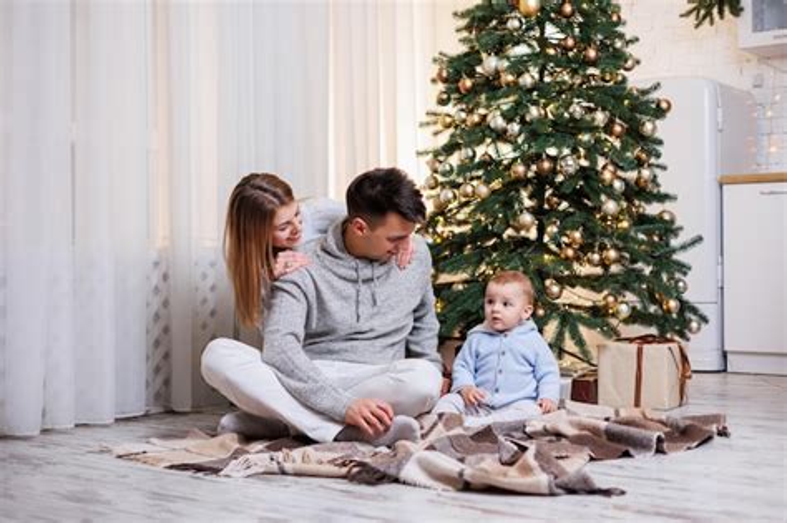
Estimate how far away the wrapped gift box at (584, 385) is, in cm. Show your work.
Edge pixels: (591, 369), (591, 404)
Real size: about 11.3 cm
Size in the image = 404 - 369 = 35 px
Focal length: about 1190 px
Distance = focal length * real size / size in the image = 1190 * 11.3 / 35 = 384.2 cm
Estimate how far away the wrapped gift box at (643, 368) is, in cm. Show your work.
Edge pixels: (597, 373), (691, 373)
Real size: about 30.3 cm
Size in the image = 691 - 597 = 94 px
Distance = focal length * real size / size in the image = 1190 * 30.3 / 94 = 383.6 cm
